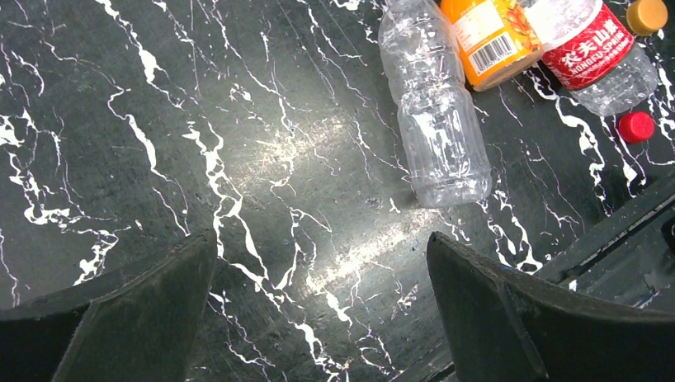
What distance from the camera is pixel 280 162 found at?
1.021 ft

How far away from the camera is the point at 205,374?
284mm

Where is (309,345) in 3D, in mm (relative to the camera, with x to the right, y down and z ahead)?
(-24, 133, 304)

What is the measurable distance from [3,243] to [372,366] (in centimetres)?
31.4

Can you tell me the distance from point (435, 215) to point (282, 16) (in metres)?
0.230

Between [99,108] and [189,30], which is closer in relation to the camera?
[99,108]

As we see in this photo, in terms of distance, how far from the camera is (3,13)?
274 mm

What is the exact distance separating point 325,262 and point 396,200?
86mm

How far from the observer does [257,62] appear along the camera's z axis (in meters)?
0.314

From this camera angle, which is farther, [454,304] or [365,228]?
[365,228]

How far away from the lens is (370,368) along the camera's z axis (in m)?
0.314

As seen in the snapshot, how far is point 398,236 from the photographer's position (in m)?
0.329

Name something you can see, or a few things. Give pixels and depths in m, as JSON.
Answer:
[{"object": "orange-yellow cap", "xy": [647, 13], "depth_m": 0.395}, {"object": "loose red cap", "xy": [635, 126], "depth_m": 0.379}]

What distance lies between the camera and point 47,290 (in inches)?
10.44

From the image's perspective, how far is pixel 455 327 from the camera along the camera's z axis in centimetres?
11.9

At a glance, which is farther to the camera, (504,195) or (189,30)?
(504,195)

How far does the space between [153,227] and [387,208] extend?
201mm

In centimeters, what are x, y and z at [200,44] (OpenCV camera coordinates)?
(-11.9, -12.7, 30.5)
